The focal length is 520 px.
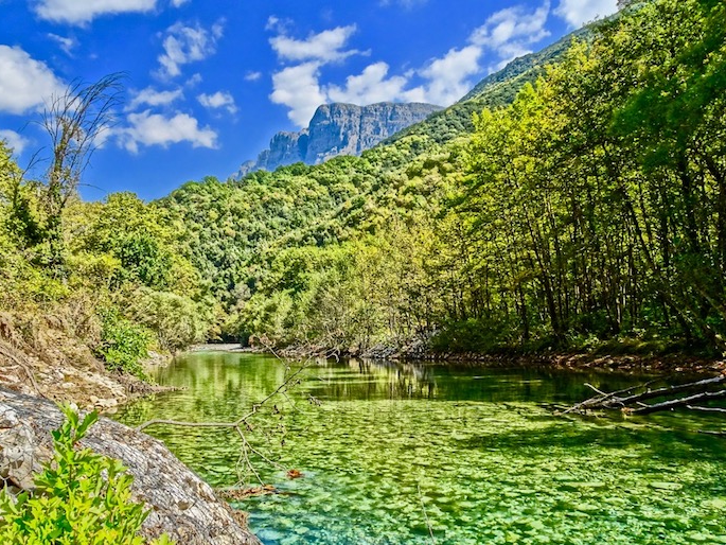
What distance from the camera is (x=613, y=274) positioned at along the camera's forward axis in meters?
25.9

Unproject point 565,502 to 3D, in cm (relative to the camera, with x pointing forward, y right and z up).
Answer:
(657, 250, -284)

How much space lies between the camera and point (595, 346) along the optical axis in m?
25.3

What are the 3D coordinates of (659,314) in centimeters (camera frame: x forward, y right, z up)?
(2345, 1295, -183)

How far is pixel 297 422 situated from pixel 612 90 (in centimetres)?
1833

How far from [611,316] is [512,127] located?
11.2m

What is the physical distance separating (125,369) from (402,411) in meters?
11.2

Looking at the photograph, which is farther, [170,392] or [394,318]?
[394,318]

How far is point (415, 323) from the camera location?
50.8 m

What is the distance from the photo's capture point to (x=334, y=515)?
245 inches

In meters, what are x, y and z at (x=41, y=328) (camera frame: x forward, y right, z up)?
(15.22, -9.65, -1.67)

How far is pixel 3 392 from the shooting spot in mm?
5769

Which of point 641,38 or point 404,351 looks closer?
point 641,38

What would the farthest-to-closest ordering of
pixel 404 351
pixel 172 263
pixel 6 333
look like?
pixel 172 263, pixel 404 351, pixel 6 333

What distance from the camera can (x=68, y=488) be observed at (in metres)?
2.08

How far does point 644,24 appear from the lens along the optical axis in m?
19.6

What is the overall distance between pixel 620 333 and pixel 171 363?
33441 mm

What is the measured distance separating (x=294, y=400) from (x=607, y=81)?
17764mm

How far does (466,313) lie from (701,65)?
96.8 feet

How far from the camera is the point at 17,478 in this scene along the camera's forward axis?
3.69m

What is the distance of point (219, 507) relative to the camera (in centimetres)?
538

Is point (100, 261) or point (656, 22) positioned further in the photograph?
point (100, 261)

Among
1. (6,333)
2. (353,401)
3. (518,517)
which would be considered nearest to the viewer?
(518,517)
